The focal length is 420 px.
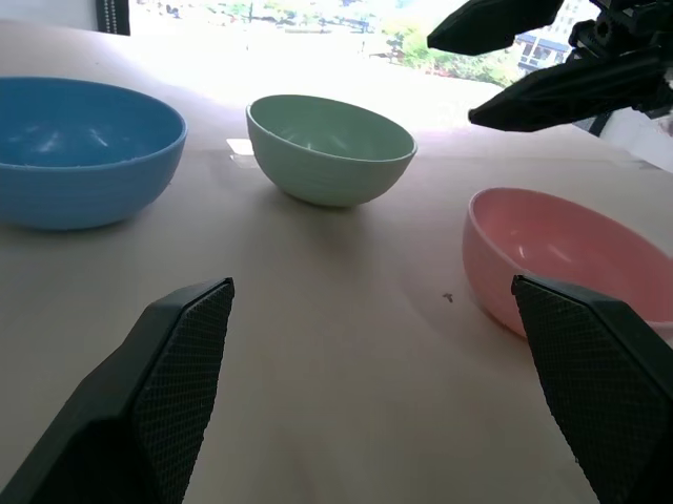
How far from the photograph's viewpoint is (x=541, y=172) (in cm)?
48.3

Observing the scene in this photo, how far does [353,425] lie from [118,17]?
2.607 ft

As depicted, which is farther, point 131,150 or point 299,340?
point 131,150

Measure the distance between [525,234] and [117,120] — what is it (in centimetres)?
29.3

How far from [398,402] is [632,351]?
0.133 meters

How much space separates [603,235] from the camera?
27.1 centimetres

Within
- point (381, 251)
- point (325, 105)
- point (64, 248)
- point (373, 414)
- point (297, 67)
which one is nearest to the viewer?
point (373, 414)

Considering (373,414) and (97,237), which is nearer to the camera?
(373,414)

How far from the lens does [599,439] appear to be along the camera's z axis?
0.231ft

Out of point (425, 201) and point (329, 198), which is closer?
point (329, 198)

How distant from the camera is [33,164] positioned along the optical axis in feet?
0.834

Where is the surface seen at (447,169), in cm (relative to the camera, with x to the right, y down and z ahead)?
(11.7, -9.0, 44.0)

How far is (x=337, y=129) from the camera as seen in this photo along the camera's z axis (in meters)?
0.364

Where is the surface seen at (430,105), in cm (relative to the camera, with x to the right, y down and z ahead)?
(14.5, -23.2, 64.3)

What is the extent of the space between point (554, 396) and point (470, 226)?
0.489 ft

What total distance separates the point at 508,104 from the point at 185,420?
0.177 m

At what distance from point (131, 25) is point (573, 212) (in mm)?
772

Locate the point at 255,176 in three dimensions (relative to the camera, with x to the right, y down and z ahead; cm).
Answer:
(-6.7, -6.3, 33.9)

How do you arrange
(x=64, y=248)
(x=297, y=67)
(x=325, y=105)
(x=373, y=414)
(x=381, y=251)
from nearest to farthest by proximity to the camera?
(x=373, y=414)
(x=64, y=248)
(x=381, y=251)
(x=325, y=105)
(x=297, y=67)

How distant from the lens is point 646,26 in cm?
17.0

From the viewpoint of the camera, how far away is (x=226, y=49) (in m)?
0.700

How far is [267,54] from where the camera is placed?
2.388 feet

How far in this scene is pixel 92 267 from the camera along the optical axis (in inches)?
8.52
